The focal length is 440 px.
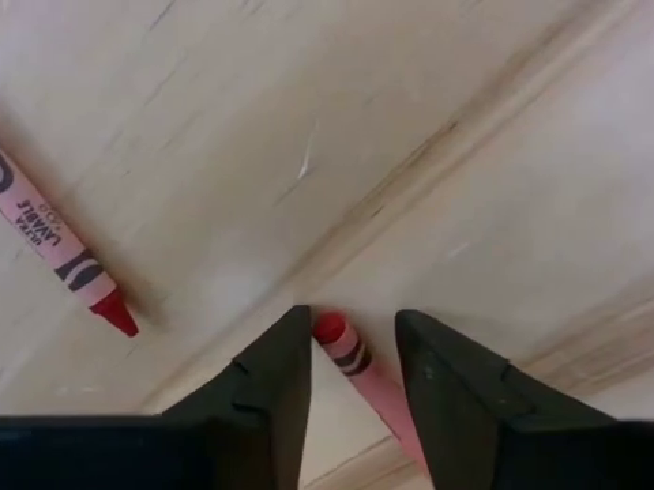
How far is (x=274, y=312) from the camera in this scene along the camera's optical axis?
0.352 feet

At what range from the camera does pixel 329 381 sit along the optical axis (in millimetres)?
116

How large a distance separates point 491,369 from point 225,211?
6.2cm

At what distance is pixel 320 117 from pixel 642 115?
0.06 m

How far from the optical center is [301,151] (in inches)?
3.56

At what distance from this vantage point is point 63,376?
12.1 cm

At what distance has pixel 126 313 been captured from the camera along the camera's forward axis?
0.11 m

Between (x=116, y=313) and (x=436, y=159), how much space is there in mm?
81

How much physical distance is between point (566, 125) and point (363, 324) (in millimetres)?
60

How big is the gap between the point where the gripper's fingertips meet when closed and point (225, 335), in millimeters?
34

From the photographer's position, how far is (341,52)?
3.23 inches

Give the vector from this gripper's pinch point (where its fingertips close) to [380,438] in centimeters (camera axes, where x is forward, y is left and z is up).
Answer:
(1.4, -0.7, -3.4)

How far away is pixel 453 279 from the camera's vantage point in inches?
3.97

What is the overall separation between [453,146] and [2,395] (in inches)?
5.54

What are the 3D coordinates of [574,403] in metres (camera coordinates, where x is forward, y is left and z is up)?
(0.063, -0.035, -0.023)

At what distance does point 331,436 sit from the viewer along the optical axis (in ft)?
0.41

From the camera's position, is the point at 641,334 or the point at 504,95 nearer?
the point at 504,95

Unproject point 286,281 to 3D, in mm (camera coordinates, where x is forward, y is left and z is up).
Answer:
(104, 10, -8)

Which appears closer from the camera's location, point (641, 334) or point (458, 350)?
point (458, 350)

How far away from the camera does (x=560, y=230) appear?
94 mm

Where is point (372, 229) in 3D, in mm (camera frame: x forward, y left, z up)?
(97, -10, 3)

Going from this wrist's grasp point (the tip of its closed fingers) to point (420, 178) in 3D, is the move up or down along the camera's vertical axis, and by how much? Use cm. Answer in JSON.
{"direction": "up", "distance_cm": 3.4}

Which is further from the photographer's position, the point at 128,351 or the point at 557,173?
the point at 128,351

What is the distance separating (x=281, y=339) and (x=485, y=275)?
4.8 cm

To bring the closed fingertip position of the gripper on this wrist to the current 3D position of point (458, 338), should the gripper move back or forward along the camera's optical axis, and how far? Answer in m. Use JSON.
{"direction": "back", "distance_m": 0.022}
